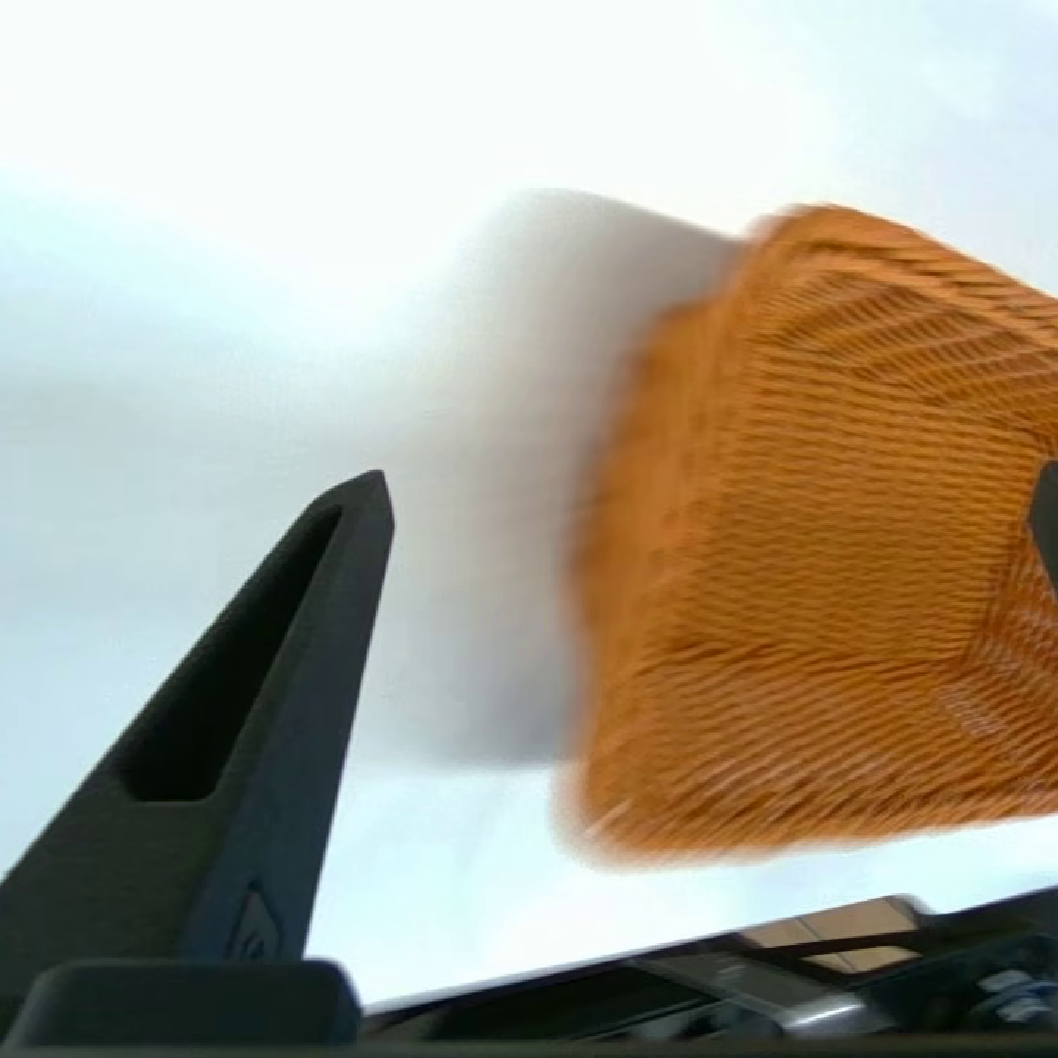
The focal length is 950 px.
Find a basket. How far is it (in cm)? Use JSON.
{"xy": [892, 559], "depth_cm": 40.7}
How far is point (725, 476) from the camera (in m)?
0.35
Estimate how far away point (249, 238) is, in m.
0.25
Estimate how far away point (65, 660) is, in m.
0.26
